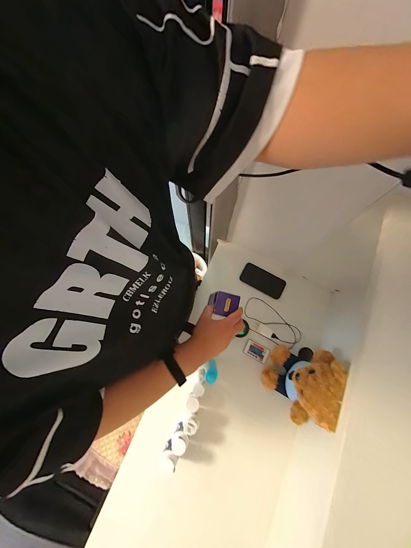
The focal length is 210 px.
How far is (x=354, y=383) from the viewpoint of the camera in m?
0.560

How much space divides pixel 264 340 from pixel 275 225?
1.290 feet

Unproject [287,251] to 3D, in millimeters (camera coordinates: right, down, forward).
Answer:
(282, -76, 713)

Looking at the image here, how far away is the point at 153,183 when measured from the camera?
11.22 inches

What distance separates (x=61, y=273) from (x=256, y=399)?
0.695 metres

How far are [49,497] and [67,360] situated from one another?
106.0 cm

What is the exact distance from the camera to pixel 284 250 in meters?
0.711

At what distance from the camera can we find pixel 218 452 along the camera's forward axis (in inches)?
26.02

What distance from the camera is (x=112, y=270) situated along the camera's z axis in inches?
10.05

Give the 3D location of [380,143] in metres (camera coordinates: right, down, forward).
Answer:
(0.165, -0.123, 0.196)

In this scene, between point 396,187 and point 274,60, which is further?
point 396,187

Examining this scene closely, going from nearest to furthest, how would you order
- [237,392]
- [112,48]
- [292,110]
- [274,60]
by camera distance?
[112,48] → [274,60] → [292,110] → [237,392]

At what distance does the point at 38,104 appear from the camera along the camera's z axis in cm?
16.3

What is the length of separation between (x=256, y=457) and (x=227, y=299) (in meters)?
0.525

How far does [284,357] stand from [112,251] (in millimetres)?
659

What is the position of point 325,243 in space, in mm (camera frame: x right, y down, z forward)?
(340, -88, 585)

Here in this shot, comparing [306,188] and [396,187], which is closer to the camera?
[396,187]

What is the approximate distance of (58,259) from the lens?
20.3cm

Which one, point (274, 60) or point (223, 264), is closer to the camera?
point (274, 60)

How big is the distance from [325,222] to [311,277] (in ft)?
0.896

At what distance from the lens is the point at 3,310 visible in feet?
0.592

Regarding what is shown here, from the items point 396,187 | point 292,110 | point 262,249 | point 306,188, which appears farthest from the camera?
point 262,249

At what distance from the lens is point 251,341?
73.2cm
